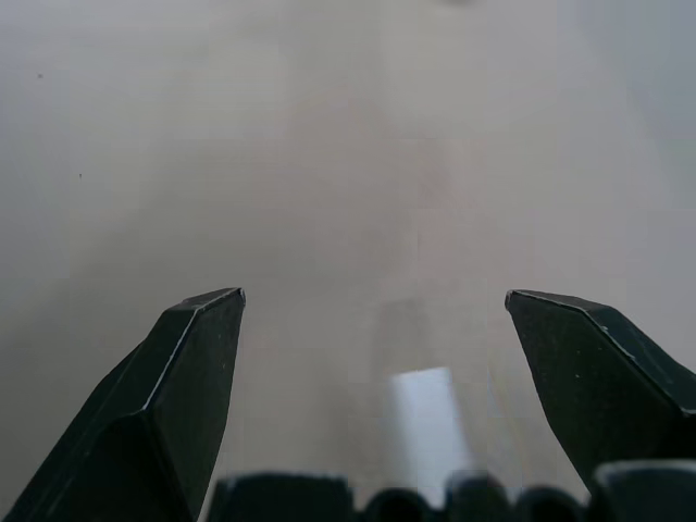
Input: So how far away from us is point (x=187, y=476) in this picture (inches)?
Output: 2.6 inches.
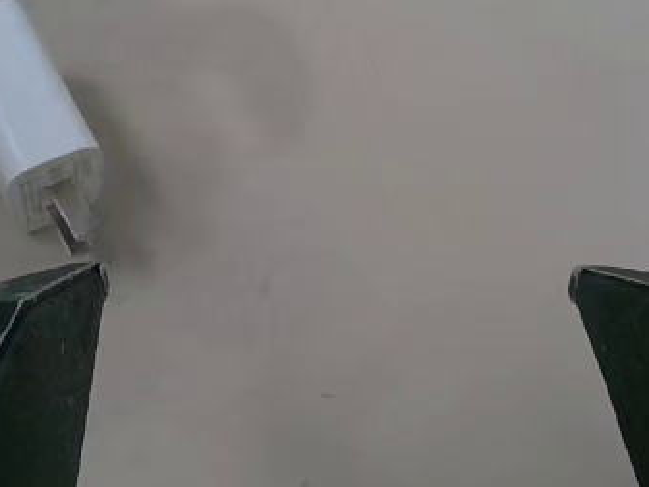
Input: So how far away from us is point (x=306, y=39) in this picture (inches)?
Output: 9.0 inches.
